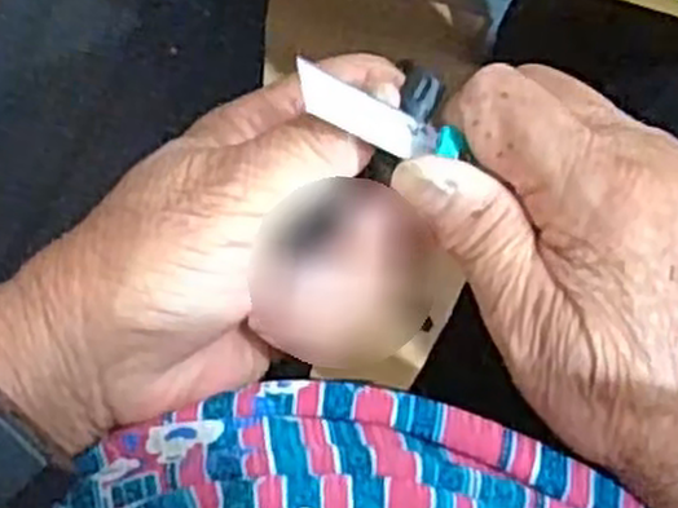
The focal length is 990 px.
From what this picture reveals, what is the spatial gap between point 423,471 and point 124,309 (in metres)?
0.086

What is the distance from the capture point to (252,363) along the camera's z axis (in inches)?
11.48

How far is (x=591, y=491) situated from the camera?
275mm

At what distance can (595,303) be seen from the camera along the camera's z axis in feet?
0.823

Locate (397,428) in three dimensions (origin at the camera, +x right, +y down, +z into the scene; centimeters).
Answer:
(1.6, 4.8, 27.2)

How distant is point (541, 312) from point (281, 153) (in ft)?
0.257

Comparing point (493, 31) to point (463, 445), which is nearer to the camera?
point (463, 445)

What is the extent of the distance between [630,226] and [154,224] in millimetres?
119

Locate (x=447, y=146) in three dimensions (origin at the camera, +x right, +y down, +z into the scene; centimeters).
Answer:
(3.0, -2.9, 27.2)

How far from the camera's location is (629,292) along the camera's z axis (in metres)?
0.249

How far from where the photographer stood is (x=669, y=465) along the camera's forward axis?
263 mm

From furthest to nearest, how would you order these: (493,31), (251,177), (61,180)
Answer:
(493,31)
(61,180)
(251,177)

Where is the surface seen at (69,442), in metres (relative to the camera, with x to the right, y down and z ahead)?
(-0.073, 0.051, 0.265)

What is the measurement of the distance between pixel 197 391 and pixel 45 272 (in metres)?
0.055

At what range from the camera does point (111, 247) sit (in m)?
0.250

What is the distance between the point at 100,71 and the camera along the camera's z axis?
0.307 meters

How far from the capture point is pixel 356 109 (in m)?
0.260

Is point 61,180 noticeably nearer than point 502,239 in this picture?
No

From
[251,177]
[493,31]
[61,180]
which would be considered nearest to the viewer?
[251,177]

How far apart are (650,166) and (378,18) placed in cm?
11.5

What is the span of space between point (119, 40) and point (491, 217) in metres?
0.135

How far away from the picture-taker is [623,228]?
247 mm

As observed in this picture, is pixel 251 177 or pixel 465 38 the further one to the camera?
pixel 465 38
